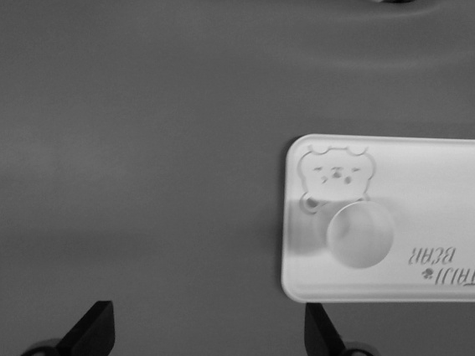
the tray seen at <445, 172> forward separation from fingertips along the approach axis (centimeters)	27.8
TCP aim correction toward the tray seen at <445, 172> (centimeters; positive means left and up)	[-30.1, +7.2]
